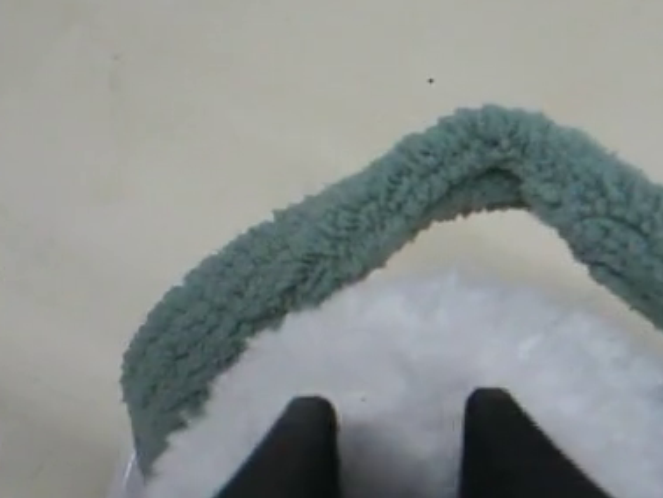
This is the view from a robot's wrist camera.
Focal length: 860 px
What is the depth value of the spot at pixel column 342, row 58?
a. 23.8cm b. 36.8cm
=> b
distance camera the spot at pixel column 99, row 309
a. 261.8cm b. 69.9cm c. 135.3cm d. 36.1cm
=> d
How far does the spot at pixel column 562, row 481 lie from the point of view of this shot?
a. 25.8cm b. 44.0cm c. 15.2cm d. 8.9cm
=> d
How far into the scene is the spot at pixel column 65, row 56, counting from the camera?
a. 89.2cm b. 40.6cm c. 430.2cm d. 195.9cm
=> b
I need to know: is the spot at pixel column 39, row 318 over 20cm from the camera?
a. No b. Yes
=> b
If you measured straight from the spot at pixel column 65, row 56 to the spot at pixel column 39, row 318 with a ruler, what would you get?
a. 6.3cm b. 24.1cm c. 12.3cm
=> c
